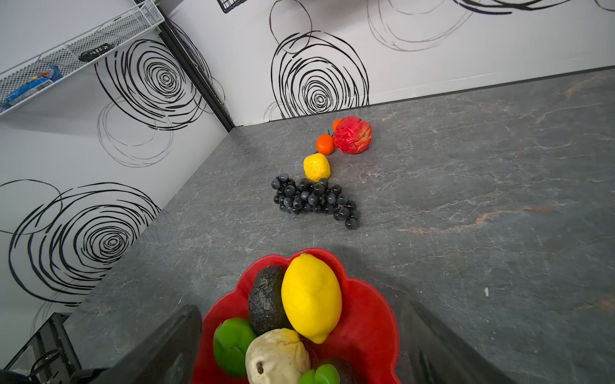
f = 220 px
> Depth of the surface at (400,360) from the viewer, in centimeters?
22.3
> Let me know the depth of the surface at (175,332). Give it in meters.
0.078
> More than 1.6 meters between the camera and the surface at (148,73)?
No.
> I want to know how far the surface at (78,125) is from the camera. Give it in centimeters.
56.0
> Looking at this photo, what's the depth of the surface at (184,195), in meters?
0.666
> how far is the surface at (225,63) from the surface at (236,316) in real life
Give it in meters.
0.737
